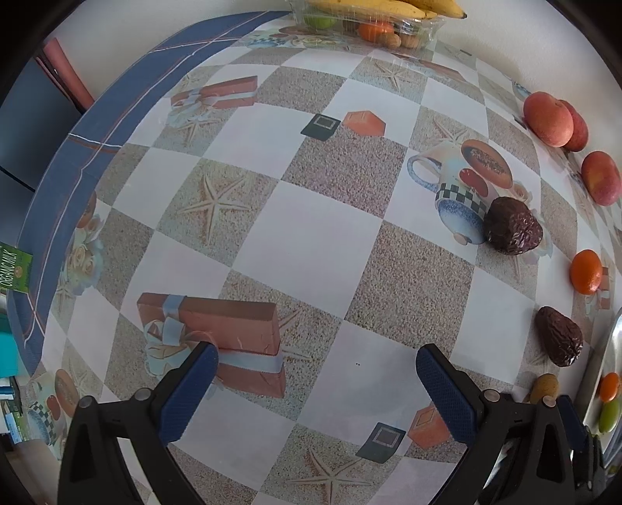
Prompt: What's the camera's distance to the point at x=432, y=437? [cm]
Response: 10.3

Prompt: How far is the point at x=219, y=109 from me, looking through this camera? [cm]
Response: 15.1

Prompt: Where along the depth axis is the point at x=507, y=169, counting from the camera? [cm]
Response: 13.6

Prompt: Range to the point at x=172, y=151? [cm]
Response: 14.5

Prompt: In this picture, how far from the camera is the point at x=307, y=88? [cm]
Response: 15.3

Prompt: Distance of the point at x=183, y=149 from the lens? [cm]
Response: 14.5

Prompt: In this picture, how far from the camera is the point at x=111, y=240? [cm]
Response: 13.2

